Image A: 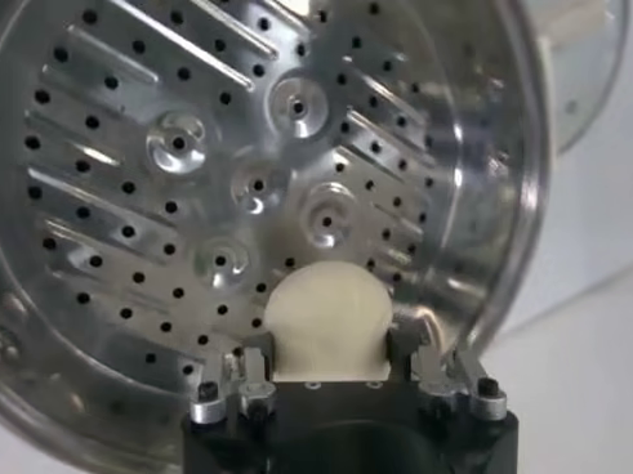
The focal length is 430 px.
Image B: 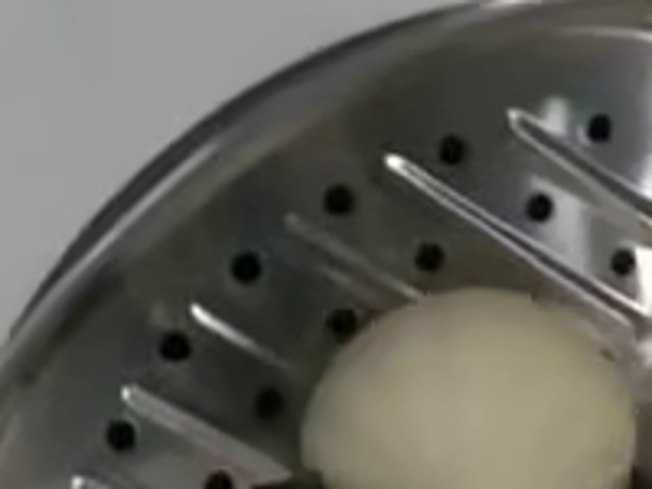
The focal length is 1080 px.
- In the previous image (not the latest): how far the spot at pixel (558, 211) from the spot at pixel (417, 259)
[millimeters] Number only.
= 337
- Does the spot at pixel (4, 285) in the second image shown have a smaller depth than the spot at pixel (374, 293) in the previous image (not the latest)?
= no
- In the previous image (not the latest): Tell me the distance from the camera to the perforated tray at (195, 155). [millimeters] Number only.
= 244
